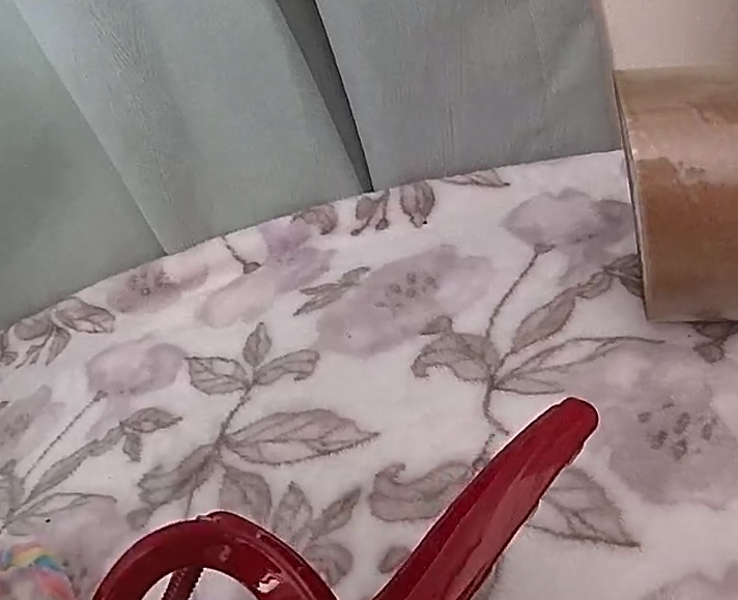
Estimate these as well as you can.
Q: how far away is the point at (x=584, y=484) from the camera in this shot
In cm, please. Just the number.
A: 17.2
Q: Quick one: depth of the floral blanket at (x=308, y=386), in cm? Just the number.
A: 24.3
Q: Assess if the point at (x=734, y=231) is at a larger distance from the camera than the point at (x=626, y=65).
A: no
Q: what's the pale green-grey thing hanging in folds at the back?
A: a curtain
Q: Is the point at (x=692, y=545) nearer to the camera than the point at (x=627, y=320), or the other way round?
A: point at (x=692, y=545)
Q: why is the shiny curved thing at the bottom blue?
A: it's not blue, it's dark red
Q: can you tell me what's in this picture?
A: a glossy red curved tool or gripper part reaches over a soft flower-patterned fabric, with a brown roll-like object on the right and a curtain behind.
